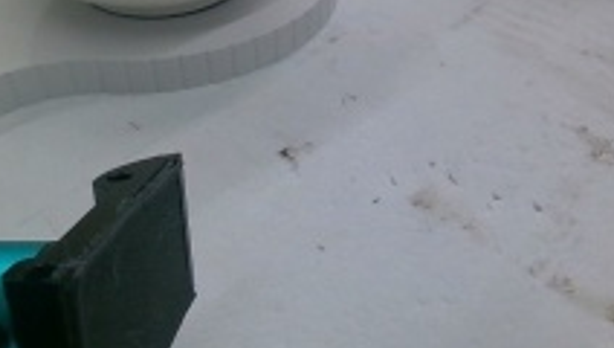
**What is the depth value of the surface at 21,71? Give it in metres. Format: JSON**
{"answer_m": 0.235}

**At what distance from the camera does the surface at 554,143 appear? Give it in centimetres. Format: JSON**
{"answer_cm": 23.0}

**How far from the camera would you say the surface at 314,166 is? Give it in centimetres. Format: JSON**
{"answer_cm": 21.7}

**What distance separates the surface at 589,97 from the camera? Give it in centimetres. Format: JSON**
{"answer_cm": 25.3}

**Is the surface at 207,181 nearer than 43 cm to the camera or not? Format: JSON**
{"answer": true}

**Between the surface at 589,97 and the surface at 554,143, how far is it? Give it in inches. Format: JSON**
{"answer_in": 1.6}

